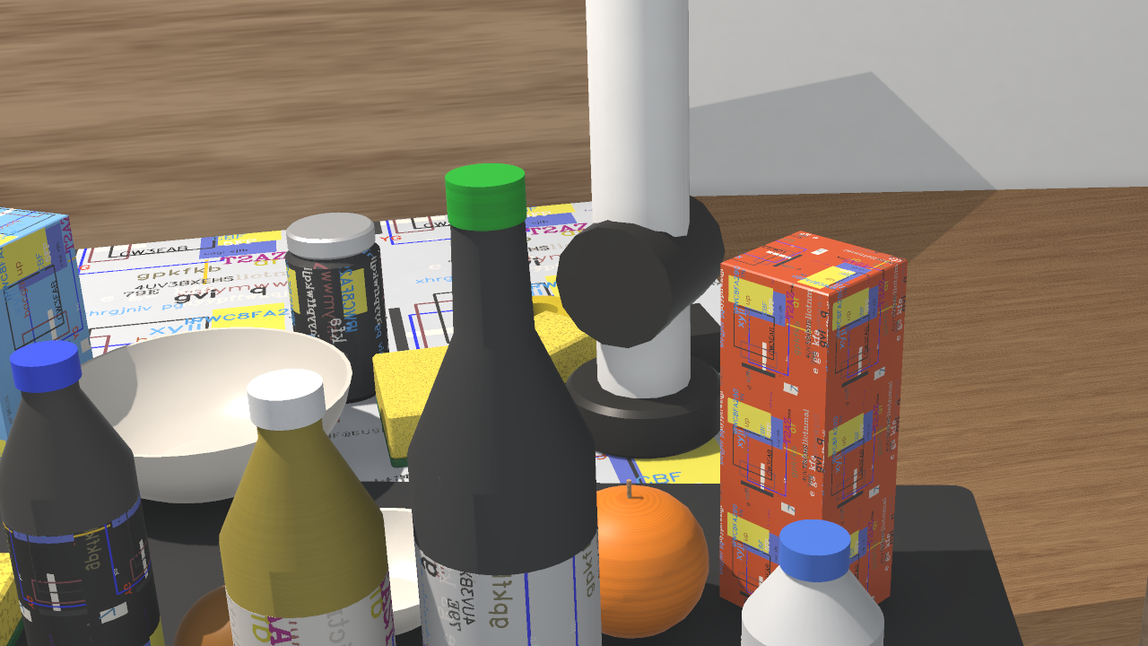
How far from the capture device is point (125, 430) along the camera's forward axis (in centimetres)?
102.8

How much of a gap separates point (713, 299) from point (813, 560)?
62.7 cm

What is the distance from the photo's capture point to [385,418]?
1.010 metres

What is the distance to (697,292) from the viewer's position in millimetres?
994

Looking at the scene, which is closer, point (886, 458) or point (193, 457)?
point (886, 458)

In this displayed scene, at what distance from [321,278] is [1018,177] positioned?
143.79 inches

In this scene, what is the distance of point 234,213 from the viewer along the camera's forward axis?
4.721ft

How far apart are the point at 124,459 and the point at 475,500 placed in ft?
0.731

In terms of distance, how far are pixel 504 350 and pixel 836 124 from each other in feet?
12.727

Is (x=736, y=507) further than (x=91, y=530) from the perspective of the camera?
Yes

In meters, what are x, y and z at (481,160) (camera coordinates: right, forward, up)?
(-0.089, 1.465, 0.156)

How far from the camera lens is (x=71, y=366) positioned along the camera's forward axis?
69.9cm

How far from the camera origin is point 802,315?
0.740 meters

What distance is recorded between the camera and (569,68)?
1448mm

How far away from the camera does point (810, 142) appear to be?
4.364m

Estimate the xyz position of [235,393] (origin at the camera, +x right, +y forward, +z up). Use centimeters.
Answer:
(-23.6, 106.6, -4.9)

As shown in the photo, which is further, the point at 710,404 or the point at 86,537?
the point at 710,404

